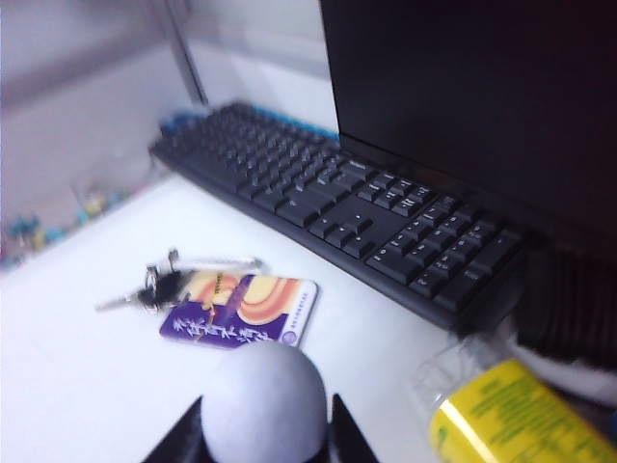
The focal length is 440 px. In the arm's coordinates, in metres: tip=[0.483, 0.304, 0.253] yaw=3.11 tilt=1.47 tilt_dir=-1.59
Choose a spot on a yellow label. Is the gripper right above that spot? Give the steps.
Yellow label: pixel (504, 417)
Spot straight below the gripper: (273, 400)
Gap right in the picture ≈ 0.073 m
Gap up in the picture ≈ 0.049 m, ignoring height (the point only appears below the landing spot because of the viewpoint)
Picture right, in the arm's axes = (cos(yaw), sin(yaw)) = (cos(3.11), sin(3.11)) = (-1.000, 0.032)
Picture up, in the arm's axes = (-sin(yaw), cos(yaw)) = (-0.032, -1.000)
Move = gap right × picture right + gap up × picture up = 0.073 × (-1.000, 0.032) + 0.049 × (-0.032, -1.000) = (-0.075, -0.047) m
Goal = tip + move = (0.483, 0.304) + (-0.075, -0.047) = (0.408, 0.257) m
Length of the move = √((-0.075)² + (-0.047)²) = 0.089 m
Lined up (within 0.02 m)? 0.089 ≥ 0.02, so no
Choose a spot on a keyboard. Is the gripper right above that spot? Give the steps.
Keyboard: pixel (438, 253)
Spot straight below the gripper: (273, 400)
Gap right in the picture ≈ 0.073 m
Gap up in the picture ≈ 0.183 m
Picture right, in the arm's axes = (cos(yaw), sin(yaw)) = (cos(3.11), sin(3.11)) = (-1.000, 0.032)
Picture up, in the arm's axes = (-sin(yaw), cos(yaw)) = (-0.032, -1.000)
Move = gap right × picture right + gap up × picture up = 0.073 × (-1.000, 0.032) + 0.183 × (-0.032, -1.000) = (-0.079, -0.181) m
Goal = tip + move = (0.483, 0.304) + (-0.079, -0.181) = (0.404, 0.123) m
Length of the move = √((-0.079)² + (-0.181)²) = 0.197 m
Lined up (within 0.02 m)? 0.197 ≥ 0.02, so no
